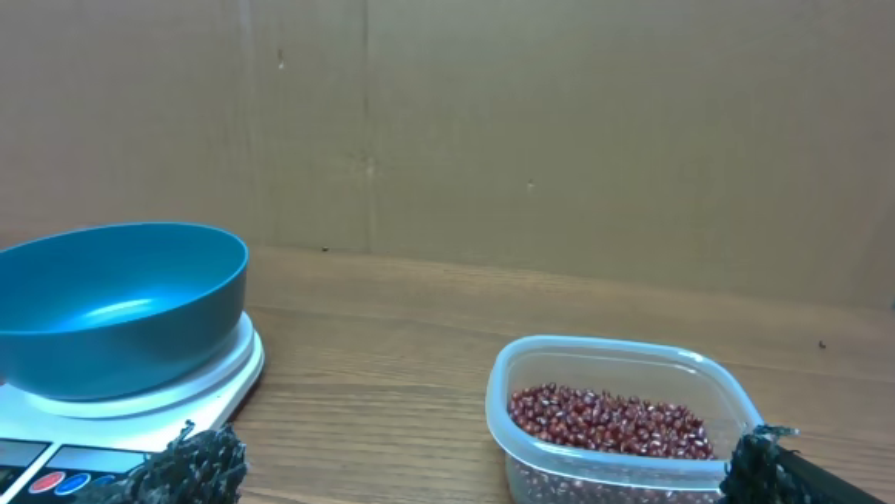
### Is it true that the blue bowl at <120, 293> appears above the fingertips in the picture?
yes

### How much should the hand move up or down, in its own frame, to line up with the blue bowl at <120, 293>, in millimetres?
down by 107 mm

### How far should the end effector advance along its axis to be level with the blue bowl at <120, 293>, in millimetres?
280 mm

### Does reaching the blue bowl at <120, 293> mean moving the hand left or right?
left

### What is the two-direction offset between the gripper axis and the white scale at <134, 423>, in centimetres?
left by 22.5 cm, down by 14.4 cm

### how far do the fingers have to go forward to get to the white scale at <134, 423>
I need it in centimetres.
17.3 cm

